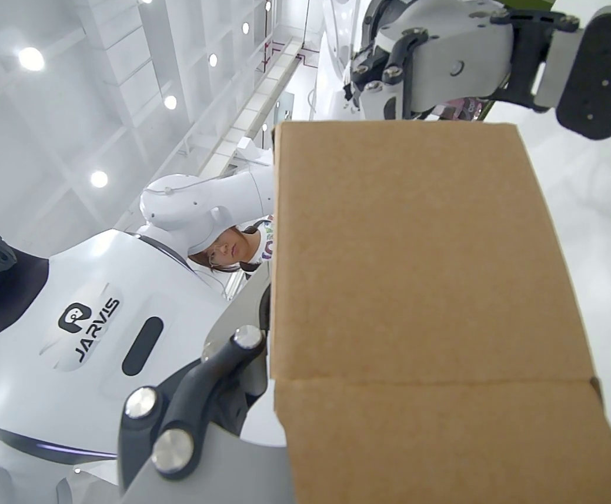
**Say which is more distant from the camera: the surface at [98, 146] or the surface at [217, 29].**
the surface at [217, 29]

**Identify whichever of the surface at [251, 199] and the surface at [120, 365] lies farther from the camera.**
the surface at [251, 199]

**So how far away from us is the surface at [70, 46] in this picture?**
3.10 m

